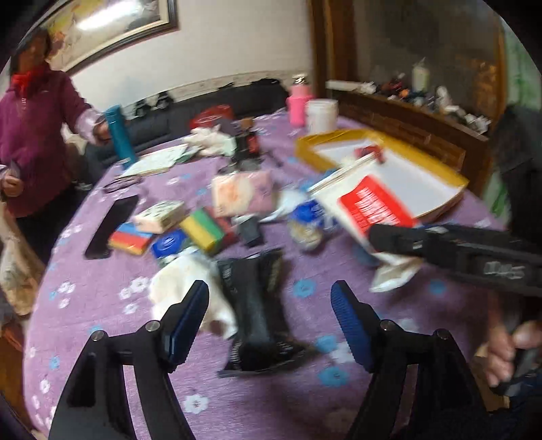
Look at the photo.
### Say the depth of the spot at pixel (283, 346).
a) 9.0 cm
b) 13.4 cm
b

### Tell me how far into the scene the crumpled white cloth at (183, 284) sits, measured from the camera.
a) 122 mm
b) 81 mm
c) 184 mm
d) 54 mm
c

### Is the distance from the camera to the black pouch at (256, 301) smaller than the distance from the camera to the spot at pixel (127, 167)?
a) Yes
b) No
a

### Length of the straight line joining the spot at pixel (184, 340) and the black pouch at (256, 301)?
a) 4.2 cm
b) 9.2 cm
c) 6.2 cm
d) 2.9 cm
b

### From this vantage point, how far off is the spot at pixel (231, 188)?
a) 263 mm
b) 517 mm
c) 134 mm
a

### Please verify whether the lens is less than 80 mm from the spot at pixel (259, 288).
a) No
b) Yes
a

